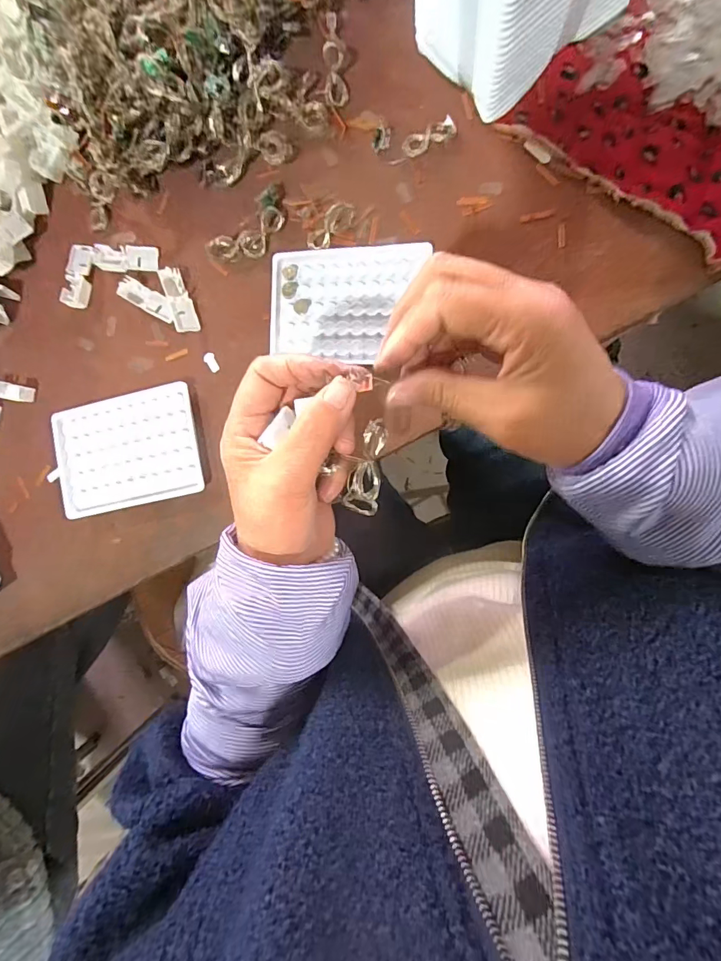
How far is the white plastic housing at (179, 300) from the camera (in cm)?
37.1
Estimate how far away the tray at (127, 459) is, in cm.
37.6
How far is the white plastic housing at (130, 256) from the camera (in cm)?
38.3
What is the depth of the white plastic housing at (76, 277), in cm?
39.2
